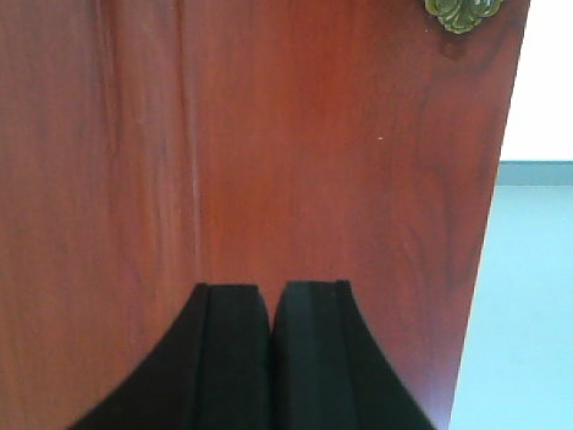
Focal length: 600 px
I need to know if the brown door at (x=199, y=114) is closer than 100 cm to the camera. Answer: Yep
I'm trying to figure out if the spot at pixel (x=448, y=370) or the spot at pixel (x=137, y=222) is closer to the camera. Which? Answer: The spot at pixel (x=137, y=222)
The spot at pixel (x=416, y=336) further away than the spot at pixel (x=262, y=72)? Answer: Yep
